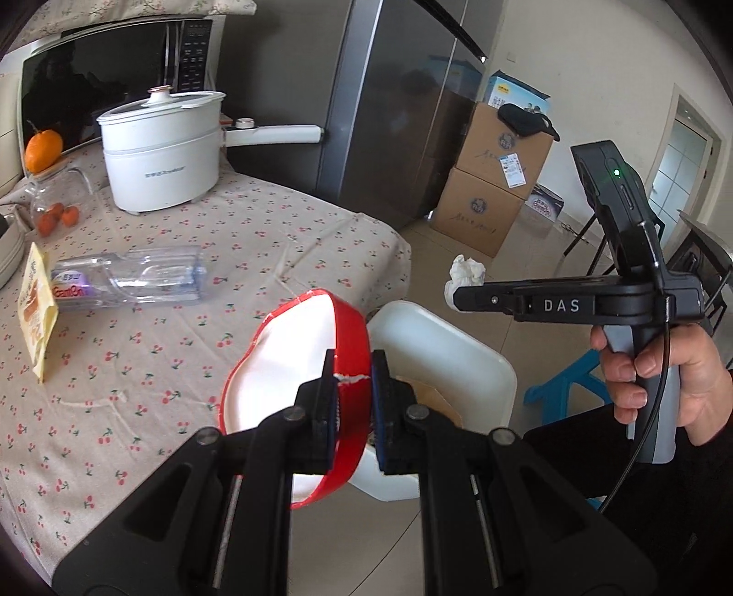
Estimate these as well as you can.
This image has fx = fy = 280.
Which one is deeper in the image, the spot at pixel <335, 290> or the tall grey refrigerator seen at <394, 115>? the tall grey refrigerator seen at <394, 115>
Between the spot at pixel <445, 88> and the spot at pixel <303, 272>, which is further from where the shot was taken? the spot at pixel <445, 88>
The spot at pixel <505, 170>: less than 150 cm from camera? True or false? true
